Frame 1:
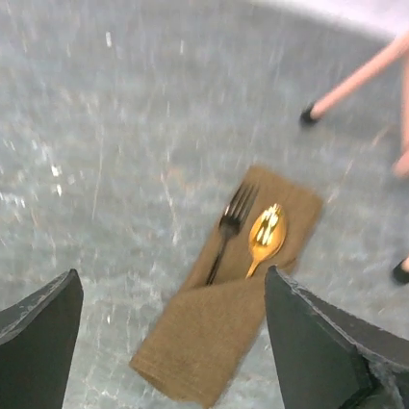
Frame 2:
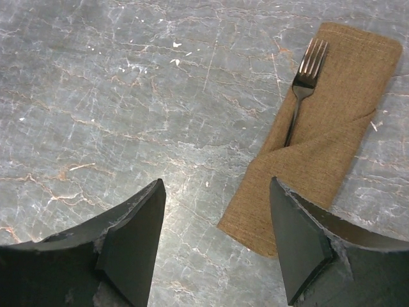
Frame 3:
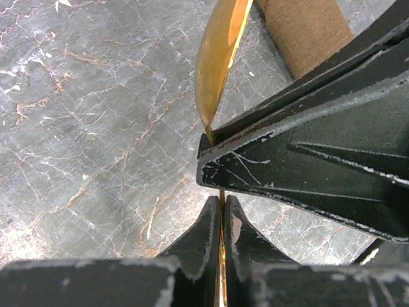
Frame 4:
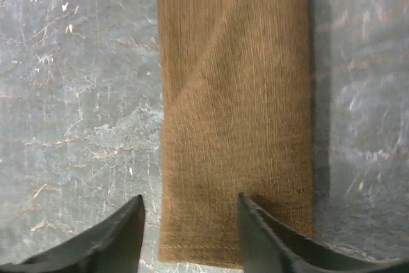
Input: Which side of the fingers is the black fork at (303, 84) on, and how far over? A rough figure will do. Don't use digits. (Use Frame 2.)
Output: Right four inches
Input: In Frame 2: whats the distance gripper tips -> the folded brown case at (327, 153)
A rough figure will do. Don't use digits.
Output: Six inches
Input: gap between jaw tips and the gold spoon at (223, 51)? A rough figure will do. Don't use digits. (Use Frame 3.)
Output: Three inches
